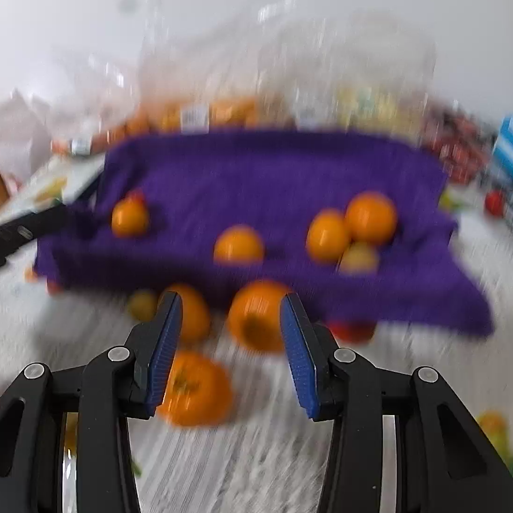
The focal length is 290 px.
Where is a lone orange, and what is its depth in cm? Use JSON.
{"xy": [239, 244], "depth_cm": 19.2}
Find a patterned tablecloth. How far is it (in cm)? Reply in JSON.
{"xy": [225, 461], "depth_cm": 11.6}
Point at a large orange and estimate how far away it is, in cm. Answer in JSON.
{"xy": [256, 316], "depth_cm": 14.9}
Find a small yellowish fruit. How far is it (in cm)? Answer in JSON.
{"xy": [143, 304], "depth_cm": 18.0}
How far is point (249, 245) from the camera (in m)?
0.193
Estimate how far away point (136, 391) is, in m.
0.066
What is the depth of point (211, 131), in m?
0.334
